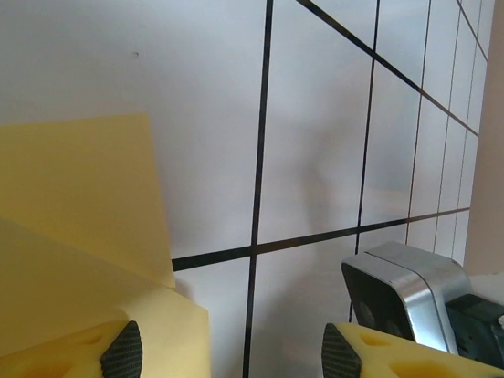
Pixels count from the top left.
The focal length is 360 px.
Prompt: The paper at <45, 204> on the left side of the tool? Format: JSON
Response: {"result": true}

